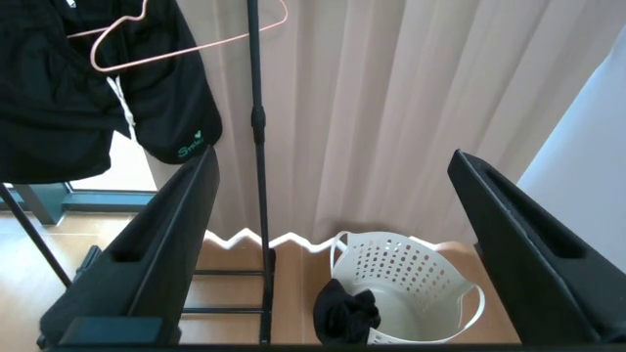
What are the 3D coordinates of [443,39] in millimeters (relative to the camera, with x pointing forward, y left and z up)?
(833, -348, 367)

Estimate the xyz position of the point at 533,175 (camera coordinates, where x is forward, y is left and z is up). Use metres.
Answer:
(1.175, -0.829, 0.008)

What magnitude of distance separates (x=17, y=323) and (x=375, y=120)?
1411 millimetres

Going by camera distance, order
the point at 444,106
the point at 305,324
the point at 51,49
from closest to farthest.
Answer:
the point at 51,49
the point at 444,106
the point at 305,324

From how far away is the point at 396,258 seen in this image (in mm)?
1173

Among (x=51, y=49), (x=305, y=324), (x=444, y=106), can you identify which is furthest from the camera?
(x=305, y=324)

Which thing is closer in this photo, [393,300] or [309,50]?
[309,50]

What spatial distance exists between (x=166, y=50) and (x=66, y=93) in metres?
0.222

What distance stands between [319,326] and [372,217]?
507mm

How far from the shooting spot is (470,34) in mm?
825

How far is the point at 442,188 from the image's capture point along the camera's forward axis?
1218 millimetres

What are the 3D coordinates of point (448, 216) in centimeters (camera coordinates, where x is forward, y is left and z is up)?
(132.9, -57.2, -16.5)

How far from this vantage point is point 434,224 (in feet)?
4.463

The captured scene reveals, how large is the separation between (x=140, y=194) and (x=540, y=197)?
1680 mm

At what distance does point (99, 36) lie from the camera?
635 mm

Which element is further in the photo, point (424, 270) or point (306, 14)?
point (424, 270)

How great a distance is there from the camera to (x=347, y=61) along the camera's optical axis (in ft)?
2.857

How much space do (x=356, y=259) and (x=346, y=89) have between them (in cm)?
61.0

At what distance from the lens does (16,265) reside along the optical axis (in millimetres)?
1226

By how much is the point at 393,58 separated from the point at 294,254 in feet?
2.960

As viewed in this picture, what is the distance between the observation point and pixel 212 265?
1314mm

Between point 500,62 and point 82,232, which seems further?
point 82,232

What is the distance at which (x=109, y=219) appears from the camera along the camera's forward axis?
55.70 inches
